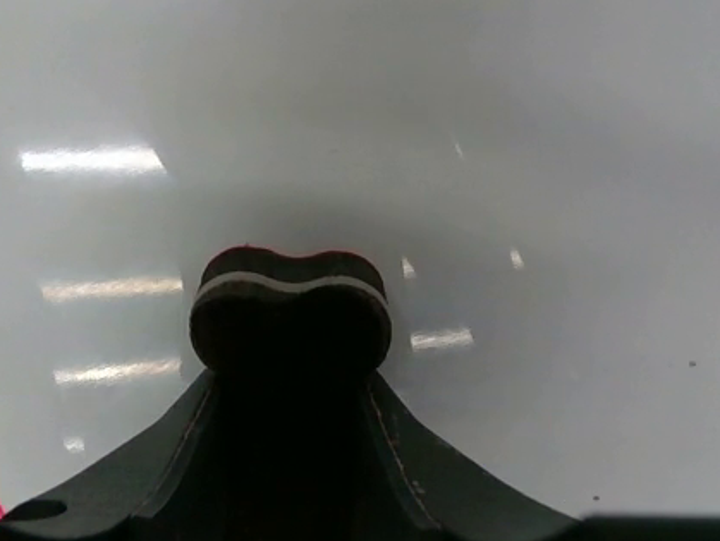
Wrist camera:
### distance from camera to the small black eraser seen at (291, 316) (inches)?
Roughly 5 inches.

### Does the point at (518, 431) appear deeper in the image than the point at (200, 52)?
yes

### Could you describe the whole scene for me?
Two black gripper fingers reach in from the bottom of the view, with a dark object with a wavy outline and a pale stripe between them. Behind it is a smooth, glossy, light grey surface with bright streaks of reflected light. A couple of tiny dark specks are visible on the right, and there is a sliver of red at the lower left edge.

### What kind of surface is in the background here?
A glossy, whitish-grey surface

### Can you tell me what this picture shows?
A dark, rounded object with a pale stripe sits between the black fingers of a gripper, in front of a shiny whitish surface.

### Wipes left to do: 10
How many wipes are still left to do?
There are 10 wipes left to do.

